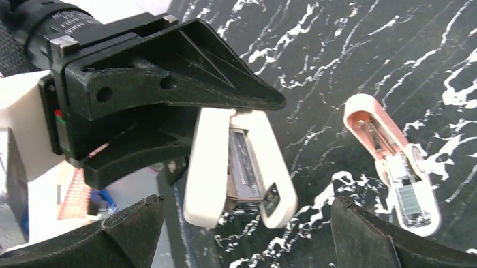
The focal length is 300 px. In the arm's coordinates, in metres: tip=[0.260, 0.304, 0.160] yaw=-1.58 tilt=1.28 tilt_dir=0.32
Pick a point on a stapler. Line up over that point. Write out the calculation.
Stapler: pixel (239, 177)
Where the gripper would land: (245, 201)
Error right in the picture: about -0.007 m
Error up in the picture: about 0.014 m
Picture right, in the arm's axes = (cos(yaw), sin(yaw)) = (cos(-1.58), sin(-1.58)) = (-0.009, -1.000)
Picture up, in the arm's axes = (-sin(yaw), cos(yaw)) = (1.000, -0.009)
Move = error right * picture right + error up * picture up = -0.007 * (-0.009, -1.000) + 0.014 * (1.000, -0.009) = (0.014, 0.007) m
New position = tip + move = (0.260, 0.304) + (0.014, 0.007) = (0.274, 0.311) m
Distance to move = sqrt(0.014^2 + 0.007^2) = 0.016 m
Lined up already (within 0.02 m)? 0.016 < 0.02, so yes
